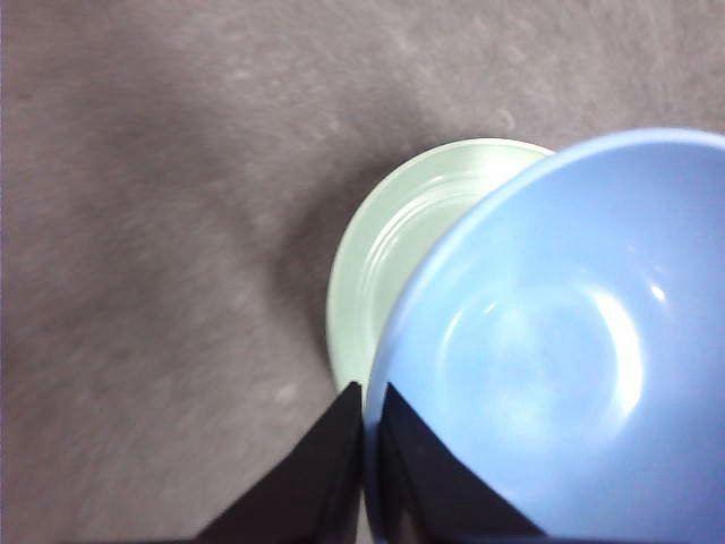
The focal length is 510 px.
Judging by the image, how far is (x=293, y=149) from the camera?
285mm

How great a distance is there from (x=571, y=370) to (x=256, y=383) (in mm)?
154

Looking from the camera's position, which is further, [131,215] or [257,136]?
[257,136]

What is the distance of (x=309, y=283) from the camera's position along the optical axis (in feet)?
0.890

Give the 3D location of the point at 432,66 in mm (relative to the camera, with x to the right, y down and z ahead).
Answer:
(38, -128, 320)

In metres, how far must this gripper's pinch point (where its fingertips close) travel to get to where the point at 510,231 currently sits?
0.057

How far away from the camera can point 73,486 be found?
0.730 feet

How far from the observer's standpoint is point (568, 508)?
0.501 ft

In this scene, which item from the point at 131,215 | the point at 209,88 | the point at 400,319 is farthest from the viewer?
the point at 209,88

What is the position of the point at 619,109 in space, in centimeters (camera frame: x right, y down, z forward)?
(16.7, -11.0, 34.7)

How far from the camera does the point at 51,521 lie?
217 millimetres

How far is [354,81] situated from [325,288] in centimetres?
12.6

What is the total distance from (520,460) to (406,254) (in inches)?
5.70

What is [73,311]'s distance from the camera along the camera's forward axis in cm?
24.1

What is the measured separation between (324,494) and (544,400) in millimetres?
101

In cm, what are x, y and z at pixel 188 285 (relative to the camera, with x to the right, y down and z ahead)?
(-9.1, 0.6, 25.6)

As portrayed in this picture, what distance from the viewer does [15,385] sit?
228 mm

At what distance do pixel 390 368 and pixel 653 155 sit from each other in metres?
0.078

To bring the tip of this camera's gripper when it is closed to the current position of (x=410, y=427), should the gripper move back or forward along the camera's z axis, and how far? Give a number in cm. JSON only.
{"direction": "back", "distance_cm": 2.7}

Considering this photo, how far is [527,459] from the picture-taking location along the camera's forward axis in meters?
0.156

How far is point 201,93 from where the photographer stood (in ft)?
0.917

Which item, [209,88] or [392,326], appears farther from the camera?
[209,88]

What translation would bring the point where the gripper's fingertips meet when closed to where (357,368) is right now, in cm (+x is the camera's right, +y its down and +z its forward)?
(-0.8, 1.8, 12.9)

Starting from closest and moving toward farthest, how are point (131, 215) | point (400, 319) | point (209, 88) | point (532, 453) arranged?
point (400, 319) < point (532, 453) < point (131, 215) < point (209, 88)

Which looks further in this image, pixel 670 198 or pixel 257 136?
pixel 257 136

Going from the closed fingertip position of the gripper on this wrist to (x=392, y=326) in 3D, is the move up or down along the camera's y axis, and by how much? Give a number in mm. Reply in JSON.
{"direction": "up", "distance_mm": 19}

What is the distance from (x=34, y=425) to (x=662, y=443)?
24.6 centimetres
